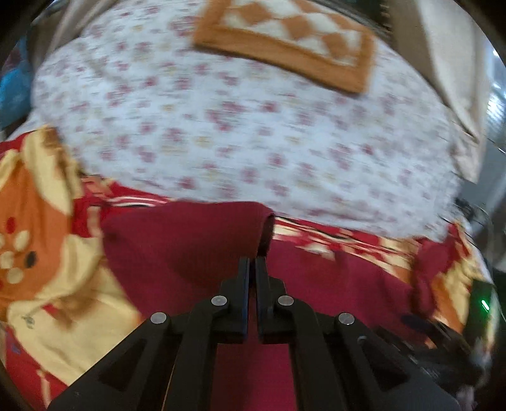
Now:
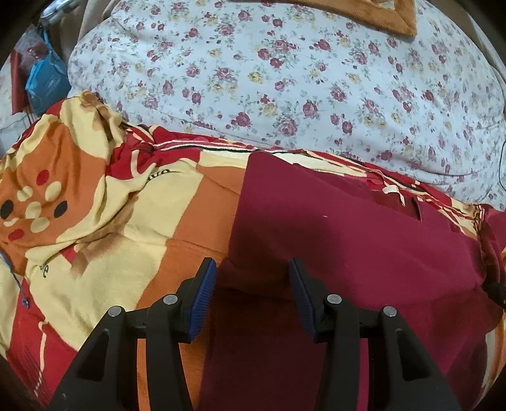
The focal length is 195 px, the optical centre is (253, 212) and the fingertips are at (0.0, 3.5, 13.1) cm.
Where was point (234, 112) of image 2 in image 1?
[181, 175]
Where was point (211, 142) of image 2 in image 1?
[159, 201]
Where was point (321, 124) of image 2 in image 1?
[258, 188]
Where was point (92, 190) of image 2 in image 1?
[59, 244]
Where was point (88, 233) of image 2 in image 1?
[66, 293]
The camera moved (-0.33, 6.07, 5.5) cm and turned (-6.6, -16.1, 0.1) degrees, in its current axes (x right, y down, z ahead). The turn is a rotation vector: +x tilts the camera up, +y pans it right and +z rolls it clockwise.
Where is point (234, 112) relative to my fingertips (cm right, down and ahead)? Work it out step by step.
In image 1: (181, 175)
Lens distortion: too large to triangulate
Depth ~ 29.6 cm
Right of the camera ~ -3.1 cm
Down from the camera ~ -16.8 cm
From the fingertips = (right, down, depth) - fingertips = (-3.1, -16.8, 29.6) - (0.0, 3.5, 13.1) = (-3.1, -20.3, 16.5) cm
Between the fingers? no
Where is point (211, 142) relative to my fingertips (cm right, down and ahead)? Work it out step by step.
In image 1: (159, 201)
Lens distortion: too large to triangulate
Depth ~ 32.1 cm
Right of the camera ~ -7.3 cm
Down from the camera ~ -12.2 cm
From the fingertips = (right, down, depth) - fingertips = (-7.3, -12.2, 32.1) - (0.0, 3.5, 13.1) = (-7.3, -15.7, 19.0) cm
Between the fingers? no
